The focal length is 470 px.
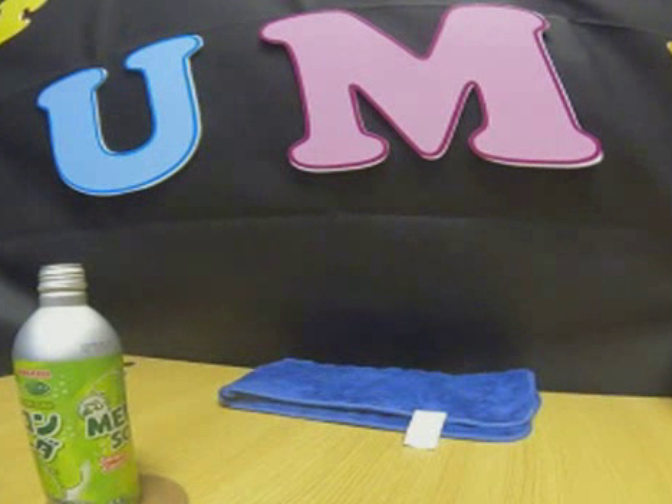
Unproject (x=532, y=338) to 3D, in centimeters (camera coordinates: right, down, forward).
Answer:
(25.0, 10.3, 55.3)

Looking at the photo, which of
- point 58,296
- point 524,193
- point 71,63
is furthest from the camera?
point 71,63

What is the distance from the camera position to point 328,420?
1.533 ft

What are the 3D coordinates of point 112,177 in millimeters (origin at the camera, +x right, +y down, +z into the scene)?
(-353, -159, 720)

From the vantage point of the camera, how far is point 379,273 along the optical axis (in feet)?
2.00

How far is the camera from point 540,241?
0.52 meters

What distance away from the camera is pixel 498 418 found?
0.42 m

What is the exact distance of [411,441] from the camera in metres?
0.40

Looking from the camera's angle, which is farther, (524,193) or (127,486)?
(524,193)

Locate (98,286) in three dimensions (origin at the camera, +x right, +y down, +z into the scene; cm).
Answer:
(-43.2, 5.5, 79.2)

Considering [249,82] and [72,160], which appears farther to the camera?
[72,160]

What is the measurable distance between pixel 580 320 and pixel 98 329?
1.717 feet

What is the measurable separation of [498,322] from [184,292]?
1.553 ft

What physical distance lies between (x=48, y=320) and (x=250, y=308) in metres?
0.47

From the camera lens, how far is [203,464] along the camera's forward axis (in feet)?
1.14

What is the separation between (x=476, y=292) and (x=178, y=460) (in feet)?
1.33

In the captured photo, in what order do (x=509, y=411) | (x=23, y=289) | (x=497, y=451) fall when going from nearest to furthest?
(x=497, y=451), (x=509, y=411), (x=23, y=289)

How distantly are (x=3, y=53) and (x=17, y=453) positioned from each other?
2.780 feet

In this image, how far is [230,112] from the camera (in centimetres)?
62.2

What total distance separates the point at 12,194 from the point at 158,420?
0.65 meters

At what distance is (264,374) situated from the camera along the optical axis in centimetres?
61.4

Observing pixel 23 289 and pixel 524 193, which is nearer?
pixel 524 193

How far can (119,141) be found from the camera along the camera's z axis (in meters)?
0.70
